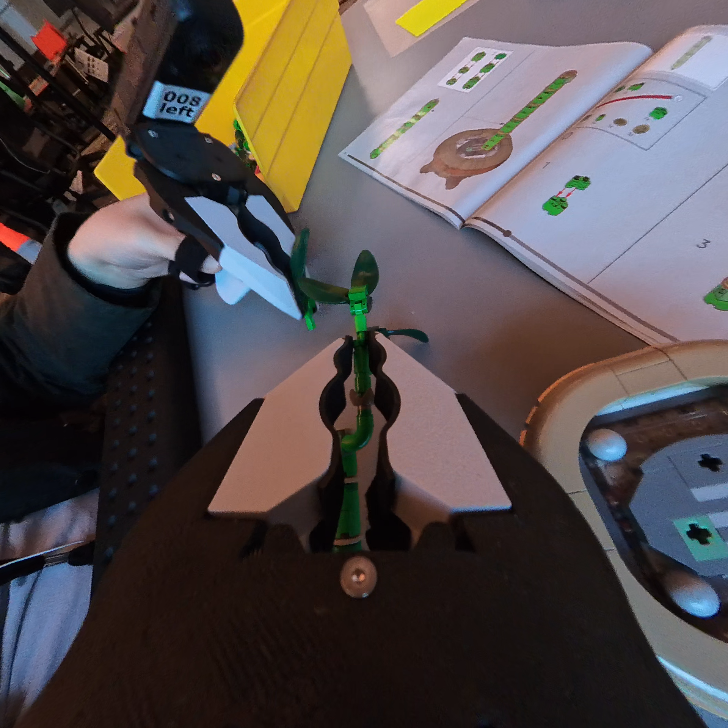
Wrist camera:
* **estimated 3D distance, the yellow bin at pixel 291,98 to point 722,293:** 36.2 centimetres
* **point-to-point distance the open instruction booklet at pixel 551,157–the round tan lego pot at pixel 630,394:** 17.8 centimetres
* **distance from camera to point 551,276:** 17.9 centimetres
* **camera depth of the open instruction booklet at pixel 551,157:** 19.9 centimetres
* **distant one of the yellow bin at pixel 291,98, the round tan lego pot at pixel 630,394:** the yellow bin
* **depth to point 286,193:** 30.2 centimetres
